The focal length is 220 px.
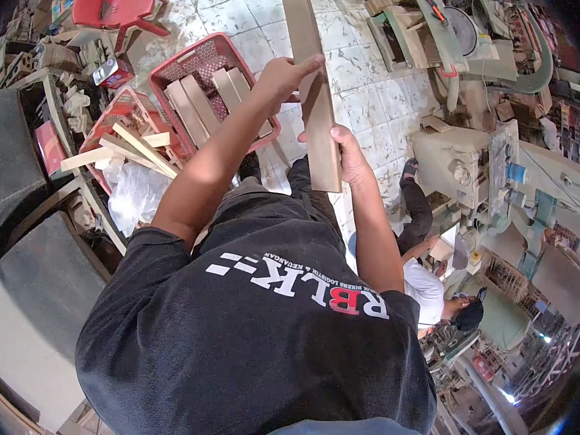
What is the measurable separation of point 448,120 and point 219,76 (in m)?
1.906

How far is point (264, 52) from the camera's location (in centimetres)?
103.7

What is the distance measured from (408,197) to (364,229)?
1265 mm

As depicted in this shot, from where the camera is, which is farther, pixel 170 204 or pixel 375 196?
pixel 375 196

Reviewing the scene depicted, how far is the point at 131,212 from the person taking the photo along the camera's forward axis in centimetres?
59.9

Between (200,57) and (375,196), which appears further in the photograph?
(200,57)

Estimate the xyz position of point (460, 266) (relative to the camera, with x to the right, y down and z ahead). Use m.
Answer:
(1.351, 0.372, 1.351)

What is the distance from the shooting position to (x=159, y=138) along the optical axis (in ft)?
1.929

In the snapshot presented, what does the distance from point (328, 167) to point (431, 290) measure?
0.955m

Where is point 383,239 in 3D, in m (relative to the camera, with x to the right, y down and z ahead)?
(0.179, 0.042, 0.401)

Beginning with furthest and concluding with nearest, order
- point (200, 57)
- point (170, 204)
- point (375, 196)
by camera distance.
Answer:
point (200, 57) → point (375, 196) → point (170, 204)

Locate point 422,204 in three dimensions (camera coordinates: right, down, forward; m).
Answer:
(0.900, -0.088, 1.331)

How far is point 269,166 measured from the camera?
1351mm

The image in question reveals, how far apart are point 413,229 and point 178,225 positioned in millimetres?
1375

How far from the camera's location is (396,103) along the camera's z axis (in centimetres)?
137.4

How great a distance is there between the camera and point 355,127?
54.09 inches

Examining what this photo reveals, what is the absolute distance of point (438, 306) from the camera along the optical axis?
94.3cm

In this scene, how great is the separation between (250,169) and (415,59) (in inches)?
50.54

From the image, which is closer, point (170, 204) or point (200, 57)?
point (170, 204)

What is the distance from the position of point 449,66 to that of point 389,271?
1167 mm

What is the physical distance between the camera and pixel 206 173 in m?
0.305

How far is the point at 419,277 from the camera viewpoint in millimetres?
968

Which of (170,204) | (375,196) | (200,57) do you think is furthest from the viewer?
(200,57)
